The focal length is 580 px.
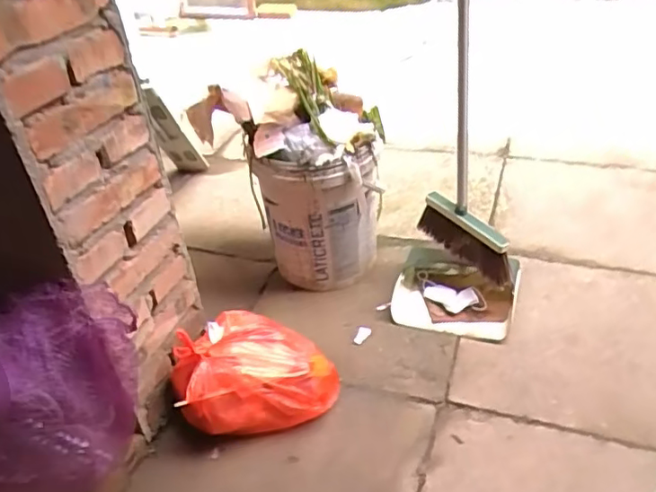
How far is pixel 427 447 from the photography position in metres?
1.08

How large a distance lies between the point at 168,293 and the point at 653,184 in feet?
4.74

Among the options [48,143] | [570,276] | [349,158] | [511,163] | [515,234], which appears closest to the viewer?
[48,143]

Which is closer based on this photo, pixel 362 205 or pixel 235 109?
pixel 235 109

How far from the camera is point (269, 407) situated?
1.07 metres

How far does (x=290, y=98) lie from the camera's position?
4.199 ft

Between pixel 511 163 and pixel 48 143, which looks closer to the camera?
pixel 48 143

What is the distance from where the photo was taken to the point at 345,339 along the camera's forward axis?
1.32 metres

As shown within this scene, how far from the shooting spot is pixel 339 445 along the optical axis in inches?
42.49

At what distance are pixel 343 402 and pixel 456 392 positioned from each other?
23.1 centimetres

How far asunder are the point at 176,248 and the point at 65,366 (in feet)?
1.09

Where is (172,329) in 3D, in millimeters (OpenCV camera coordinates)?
(-307, 164, 1134)

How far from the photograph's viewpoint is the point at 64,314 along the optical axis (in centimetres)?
85.5

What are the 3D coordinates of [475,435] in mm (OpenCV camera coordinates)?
(280, 361, 1091)

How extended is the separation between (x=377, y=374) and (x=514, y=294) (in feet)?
1.24

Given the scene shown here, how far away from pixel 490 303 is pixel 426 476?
457 mm

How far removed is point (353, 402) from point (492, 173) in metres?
1.05

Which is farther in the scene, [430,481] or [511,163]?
[511,163]

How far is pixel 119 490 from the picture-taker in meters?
1.05

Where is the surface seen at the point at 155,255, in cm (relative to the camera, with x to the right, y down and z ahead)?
(-31.5, 1.7, 104.7)

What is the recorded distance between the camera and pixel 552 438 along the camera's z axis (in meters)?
1.09

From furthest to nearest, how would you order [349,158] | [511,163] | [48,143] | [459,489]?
[511,163], [349,158], [459,489], [48,143]

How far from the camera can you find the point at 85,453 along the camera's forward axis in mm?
961
